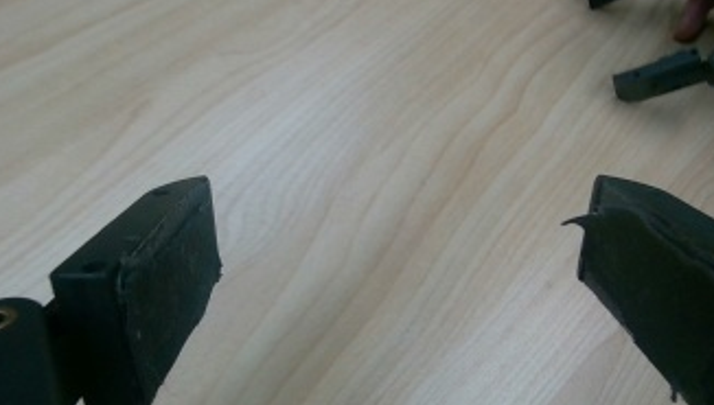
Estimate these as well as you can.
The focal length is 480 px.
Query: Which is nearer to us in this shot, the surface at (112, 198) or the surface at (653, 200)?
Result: surface at (653, 200)
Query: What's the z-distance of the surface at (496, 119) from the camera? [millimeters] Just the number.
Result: 255
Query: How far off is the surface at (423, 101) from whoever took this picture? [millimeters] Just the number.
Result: 253
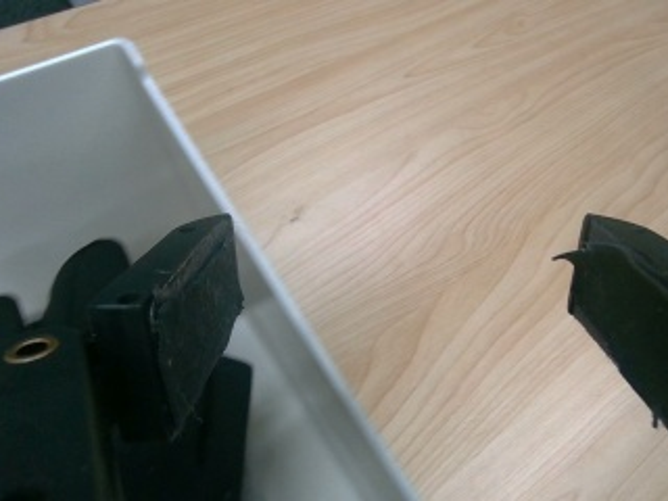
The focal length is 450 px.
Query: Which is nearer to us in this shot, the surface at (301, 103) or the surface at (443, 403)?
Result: surface at (443, 403)
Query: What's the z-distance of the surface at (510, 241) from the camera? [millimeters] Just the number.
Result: 305
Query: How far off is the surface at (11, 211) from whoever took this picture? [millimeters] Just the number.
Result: 190
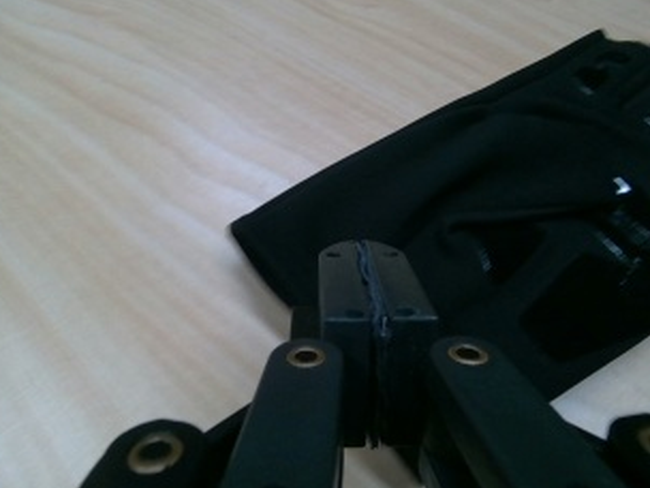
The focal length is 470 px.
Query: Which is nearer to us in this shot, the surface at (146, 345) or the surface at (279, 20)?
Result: surface at (146, 345)
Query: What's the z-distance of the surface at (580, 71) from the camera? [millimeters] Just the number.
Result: 195
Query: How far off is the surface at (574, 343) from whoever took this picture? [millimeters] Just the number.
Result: 124
